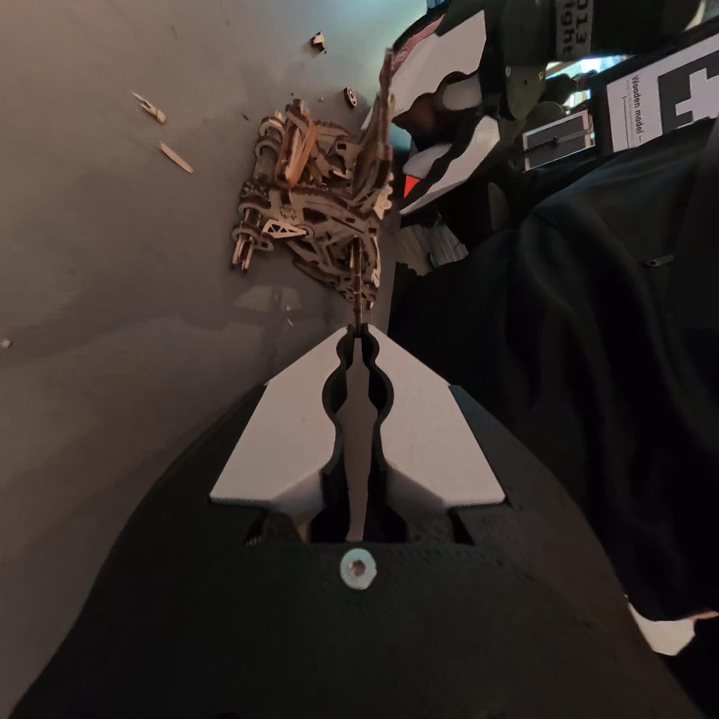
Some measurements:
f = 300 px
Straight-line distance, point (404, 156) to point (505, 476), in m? Best guess: 0.345 meters.
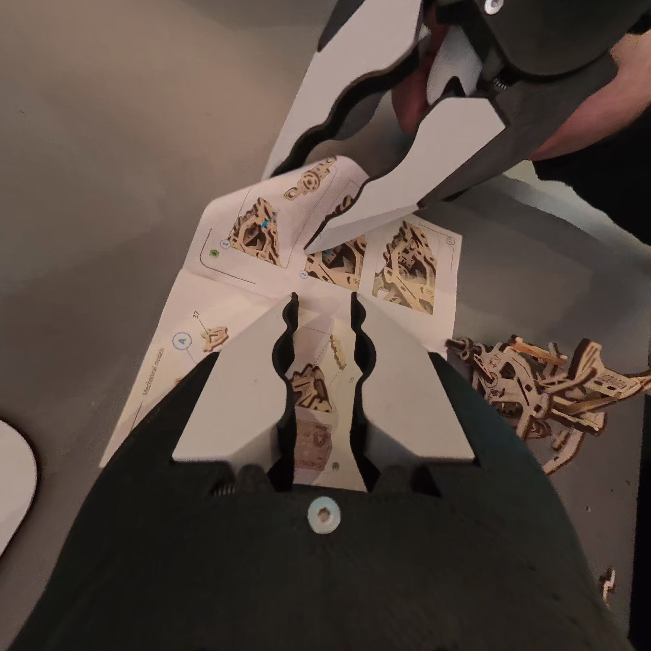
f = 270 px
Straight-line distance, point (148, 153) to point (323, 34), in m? Best guess: 0.100 meters.
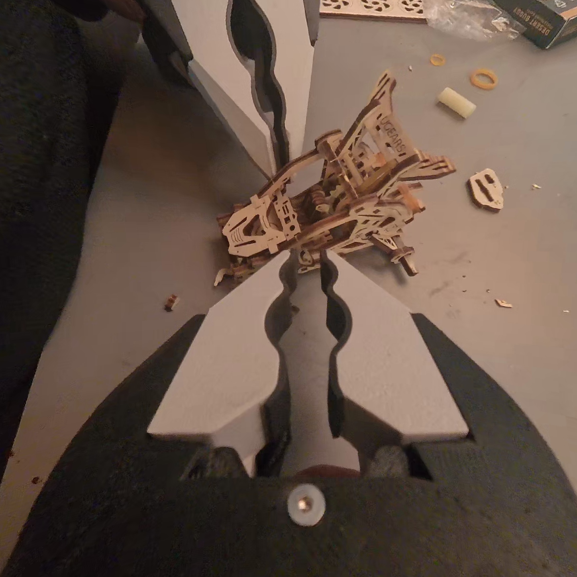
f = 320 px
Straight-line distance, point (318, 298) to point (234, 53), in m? Best guess: 0.122 meters.
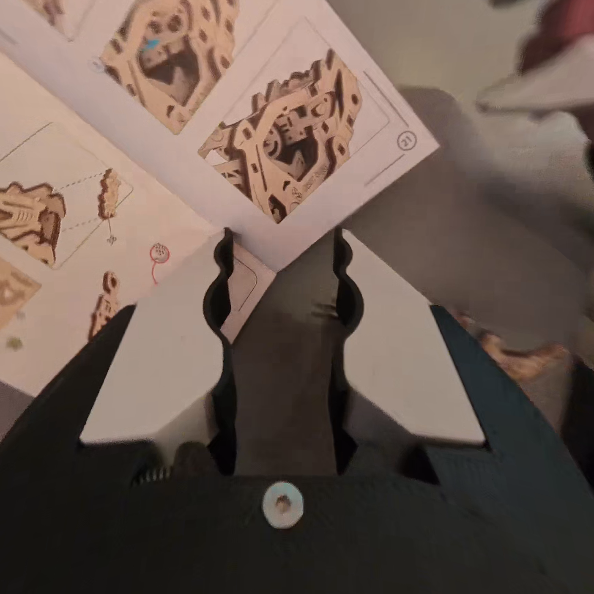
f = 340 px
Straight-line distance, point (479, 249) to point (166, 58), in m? Best guess: 0.218 meters.
